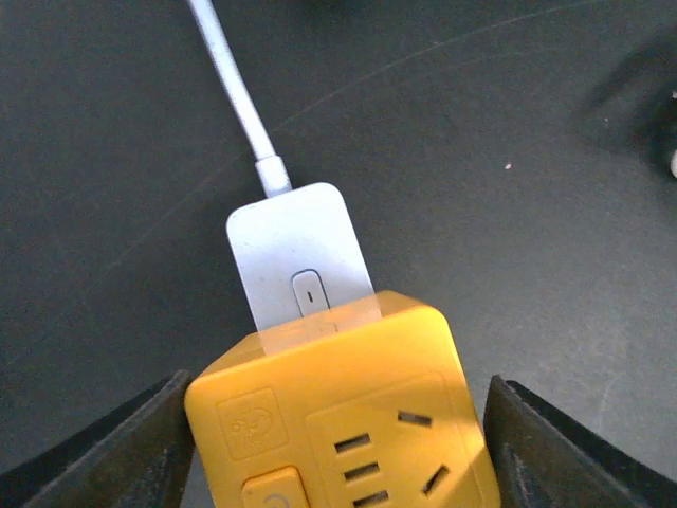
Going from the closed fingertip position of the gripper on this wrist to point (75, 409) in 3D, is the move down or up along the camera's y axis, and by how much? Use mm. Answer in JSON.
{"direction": "down", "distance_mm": 32}

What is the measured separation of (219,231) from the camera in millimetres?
177

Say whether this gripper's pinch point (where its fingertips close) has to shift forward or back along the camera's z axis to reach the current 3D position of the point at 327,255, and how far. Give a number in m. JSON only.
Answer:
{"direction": "forward", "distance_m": 0.052}

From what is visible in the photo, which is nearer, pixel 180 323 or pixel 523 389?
pixel 523 389

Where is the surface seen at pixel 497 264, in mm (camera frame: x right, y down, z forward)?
(66, 3, 173)

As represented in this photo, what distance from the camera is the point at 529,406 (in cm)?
8.1

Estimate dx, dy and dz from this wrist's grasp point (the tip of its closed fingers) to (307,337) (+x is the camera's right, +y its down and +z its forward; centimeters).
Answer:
(-0.8, -1.4, 0.3)

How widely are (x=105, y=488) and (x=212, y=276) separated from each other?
11.3 centimetres

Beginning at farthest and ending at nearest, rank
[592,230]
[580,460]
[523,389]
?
[592,230]
[523,389]
[580,460]

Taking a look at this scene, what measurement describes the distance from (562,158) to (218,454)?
0.559 ft

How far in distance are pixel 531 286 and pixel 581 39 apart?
0.108 m

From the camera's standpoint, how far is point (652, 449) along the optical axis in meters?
0.168

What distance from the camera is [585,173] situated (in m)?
0.174

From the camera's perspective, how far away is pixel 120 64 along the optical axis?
18.1 centimetres

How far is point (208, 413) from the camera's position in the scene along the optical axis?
0.286ft

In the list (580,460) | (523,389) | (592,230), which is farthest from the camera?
(592,230)

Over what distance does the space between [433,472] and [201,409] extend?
0.051 metres

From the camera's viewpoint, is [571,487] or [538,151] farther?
[538,151]

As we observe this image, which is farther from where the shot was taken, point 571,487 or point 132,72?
point 132,72

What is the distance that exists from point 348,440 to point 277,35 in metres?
0.167

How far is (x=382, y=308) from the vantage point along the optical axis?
106 millimetres

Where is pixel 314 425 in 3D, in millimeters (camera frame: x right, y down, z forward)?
(-5, 35, 87)

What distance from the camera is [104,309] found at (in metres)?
0.177

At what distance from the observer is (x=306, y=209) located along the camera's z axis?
14.8 cm

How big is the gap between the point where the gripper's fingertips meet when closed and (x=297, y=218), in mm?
72

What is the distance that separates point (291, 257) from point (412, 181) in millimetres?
64

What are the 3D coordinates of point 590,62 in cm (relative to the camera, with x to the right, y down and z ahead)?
(10.8, -8.3, 17.6)
